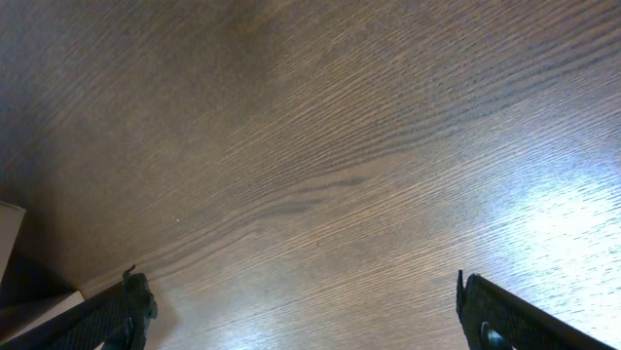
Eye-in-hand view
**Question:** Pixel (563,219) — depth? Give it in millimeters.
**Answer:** Roughly 220 mm from the viewpoint.

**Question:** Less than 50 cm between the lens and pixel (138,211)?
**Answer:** yep

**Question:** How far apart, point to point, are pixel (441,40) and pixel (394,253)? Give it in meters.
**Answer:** About 0.160 m apart.

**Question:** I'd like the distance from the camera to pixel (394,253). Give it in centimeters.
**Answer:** 25.5 cm.

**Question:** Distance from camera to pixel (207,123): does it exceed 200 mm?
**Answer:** yep

